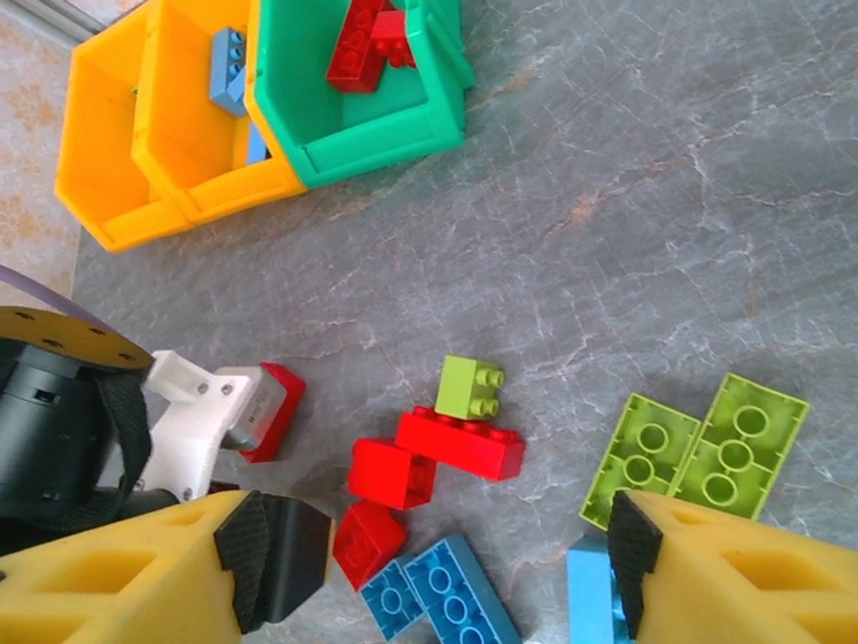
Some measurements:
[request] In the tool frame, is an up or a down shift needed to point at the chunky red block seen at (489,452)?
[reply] Down
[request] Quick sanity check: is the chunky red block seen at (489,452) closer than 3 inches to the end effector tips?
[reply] No
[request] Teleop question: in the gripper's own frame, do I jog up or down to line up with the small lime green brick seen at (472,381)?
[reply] Down
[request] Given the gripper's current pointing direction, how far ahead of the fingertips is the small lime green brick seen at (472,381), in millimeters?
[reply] 165 millimeters
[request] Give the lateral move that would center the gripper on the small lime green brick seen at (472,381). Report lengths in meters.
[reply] 0.020 meters right
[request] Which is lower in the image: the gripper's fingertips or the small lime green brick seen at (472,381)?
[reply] The gripper's fingertips
